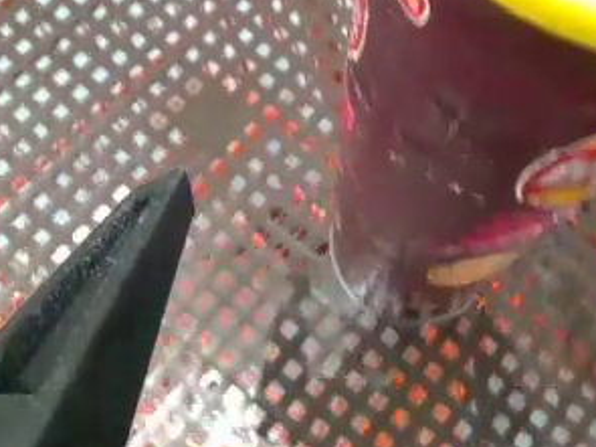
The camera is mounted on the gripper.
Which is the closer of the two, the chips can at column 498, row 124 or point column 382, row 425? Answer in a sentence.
Out of the chips can at column 498, row 124 and point column 382, row 425, closest to the camera is the chips can at column 498, row 124.
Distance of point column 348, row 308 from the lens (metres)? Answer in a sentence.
Point column 348, row 308 has a depth from the camera of 0.268 m.
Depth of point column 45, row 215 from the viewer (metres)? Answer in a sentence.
The estimated depth of point column 45, row 215 from the camera is 0.282 m.
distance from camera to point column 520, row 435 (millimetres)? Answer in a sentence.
The distance between the lens and point column 520, row 435 is 252 mm.
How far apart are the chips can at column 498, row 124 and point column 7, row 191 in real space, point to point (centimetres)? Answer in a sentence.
The estimated distance from point column 7, row 191 to the chips can at column 498, row 124 is 23.4 cm.
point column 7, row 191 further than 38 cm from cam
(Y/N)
N
